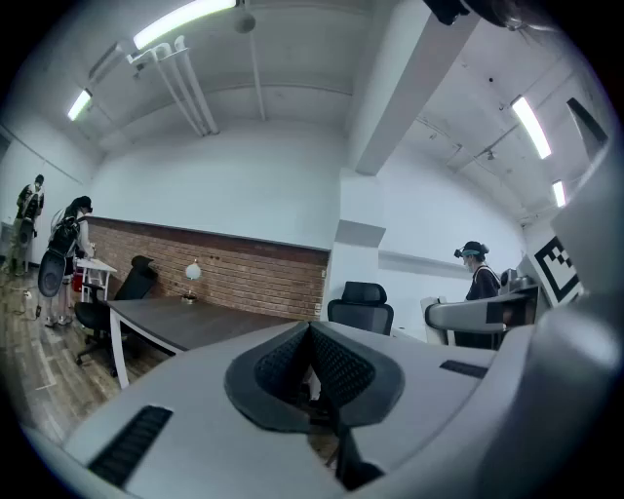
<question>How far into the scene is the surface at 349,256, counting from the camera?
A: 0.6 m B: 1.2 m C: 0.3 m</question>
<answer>B</answer>
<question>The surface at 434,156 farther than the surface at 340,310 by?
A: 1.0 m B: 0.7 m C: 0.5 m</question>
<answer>B</answer>
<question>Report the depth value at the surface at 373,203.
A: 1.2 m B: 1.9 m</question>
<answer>A</answer>
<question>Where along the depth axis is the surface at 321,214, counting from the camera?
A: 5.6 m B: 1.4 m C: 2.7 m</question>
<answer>B</answer>
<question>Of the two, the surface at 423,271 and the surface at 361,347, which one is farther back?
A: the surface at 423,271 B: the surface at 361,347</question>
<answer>A</answer>
